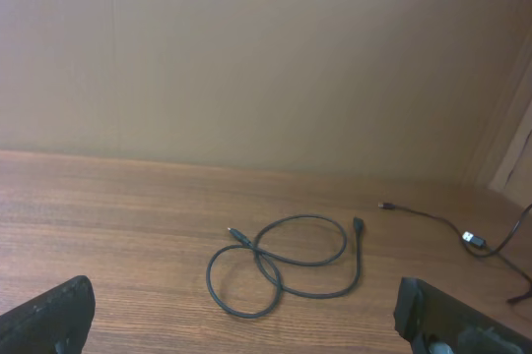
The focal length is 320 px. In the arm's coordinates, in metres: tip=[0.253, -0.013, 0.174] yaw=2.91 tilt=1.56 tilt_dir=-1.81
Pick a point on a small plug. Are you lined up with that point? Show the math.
Small plug: pixel (236, 234)
Spot straight below the gripper: below the picture
Offset right in the picture ≈ -0.002 m
Offset up in the picture ≈ 0.285 m
Picture right, in the arm's axes = (cos(yaw), sin(yaw)) = (cos(2.91), sin(2.91)) = (-0.973, 0.230)
Picture up, in the arm's axes = (-sin(yaw), cos(yaw)) = (-0.230, -0.973)
Move = offset right × picture right + offset up × picture up = -0.002 × (-0.973, 0.230) + 0.285 × (-0.230, -0.973) = (-0.064, -0.278) m
Target = tip + move = (0.253, -0.013) + (-0.064, -0.278) = (0.189, -0.291) m
Length of the move = √((-0.064)² + (-0.278)²) = 0.285 m
Lined up (within 0.02 m)? 0.285 ≥ 0.02, so no
